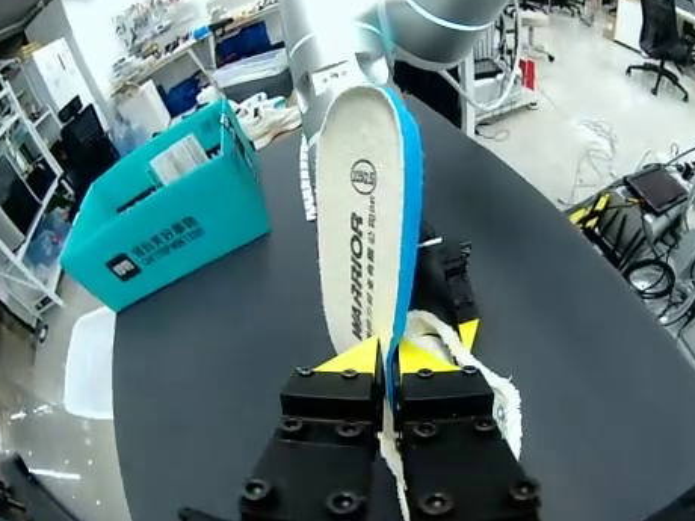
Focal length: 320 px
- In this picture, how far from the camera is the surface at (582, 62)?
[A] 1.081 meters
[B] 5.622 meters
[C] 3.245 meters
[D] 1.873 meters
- D
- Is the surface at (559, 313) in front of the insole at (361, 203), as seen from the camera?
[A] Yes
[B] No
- B
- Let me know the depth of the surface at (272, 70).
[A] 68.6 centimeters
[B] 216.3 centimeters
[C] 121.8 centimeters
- C
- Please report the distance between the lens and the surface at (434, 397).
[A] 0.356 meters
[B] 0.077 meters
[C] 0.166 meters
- B
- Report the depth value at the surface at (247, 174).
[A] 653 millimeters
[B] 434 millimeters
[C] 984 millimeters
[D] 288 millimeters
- B
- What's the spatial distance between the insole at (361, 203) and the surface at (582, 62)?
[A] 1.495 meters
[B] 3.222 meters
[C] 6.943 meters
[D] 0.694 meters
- B
